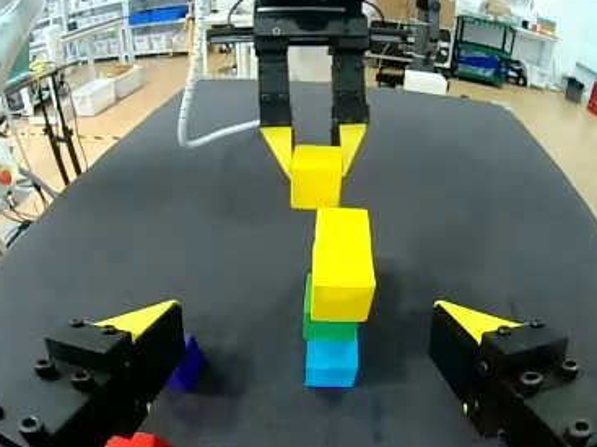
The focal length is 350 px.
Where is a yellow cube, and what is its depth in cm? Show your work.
Pixel: (314, 164)
Edges: (291, 177), (340, 177)
Span in the image = 340 − 291 = 49 px
Physical span ≈ 3.0 cm
Depth = focal length × physical span / span in the image = 350 × 3.0 / 49 = 21.4 cm
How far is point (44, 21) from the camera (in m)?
3.24
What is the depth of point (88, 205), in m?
0.33
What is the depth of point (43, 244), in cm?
27.2
